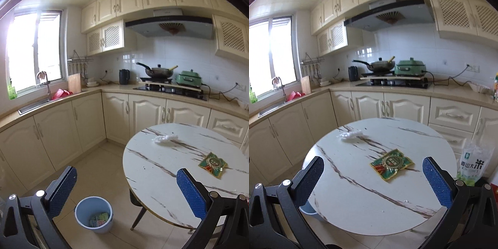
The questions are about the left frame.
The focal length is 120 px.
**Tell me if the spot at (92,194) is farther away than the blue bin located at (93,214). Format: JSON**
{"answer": true}

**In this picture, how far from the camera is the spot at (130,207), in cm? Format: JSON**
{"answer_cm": 78.3}

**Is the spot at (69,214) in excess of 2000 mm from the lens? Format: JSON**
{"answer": false}

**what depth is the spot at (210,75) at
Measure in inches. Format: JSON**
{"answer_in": 43.7}

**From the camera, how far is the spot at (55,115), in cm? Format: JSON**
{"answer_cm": 104.5}

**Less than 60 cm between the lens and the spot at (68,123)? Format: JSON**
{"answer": false}

